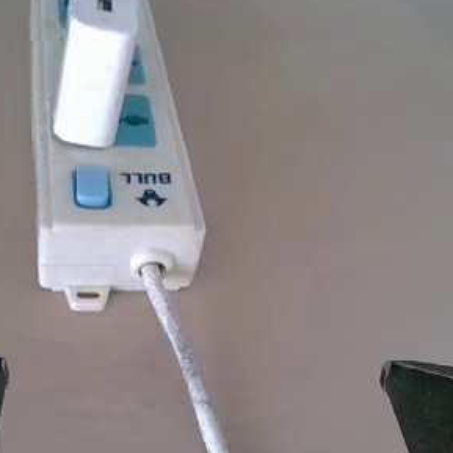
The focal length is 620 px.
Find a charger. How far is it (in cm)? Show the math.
Location: (93, 80)
Edges: (63, 56), (131, 65)
Span in pixels = sqrt((131 - 63)^2 + (65 - 56)^2) = 69 px
Actual span ≈ 2.3 cm
Distance from the camera = focal length * actual span / span in pixels = 620 * 2.3 / 69 = 20.7 cm
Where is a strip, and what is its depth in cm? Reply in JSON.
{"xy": [112, 209], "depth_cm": 21.5}
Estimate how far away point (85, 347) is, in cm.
23.6
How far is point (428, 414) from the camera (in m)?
0.09
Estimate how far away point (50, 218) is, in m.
0.21
